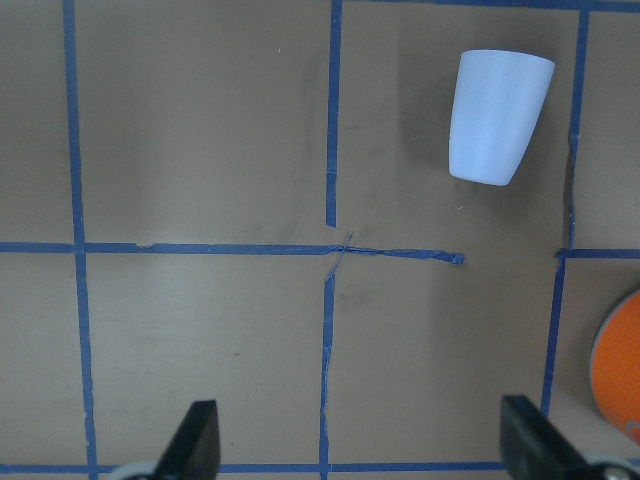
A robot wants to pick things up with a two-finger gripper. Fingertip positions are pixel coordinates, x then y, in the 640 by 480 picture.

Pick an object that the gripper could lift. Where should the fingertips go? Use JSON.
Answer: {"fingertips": [[442, 114], [540, 131]]}

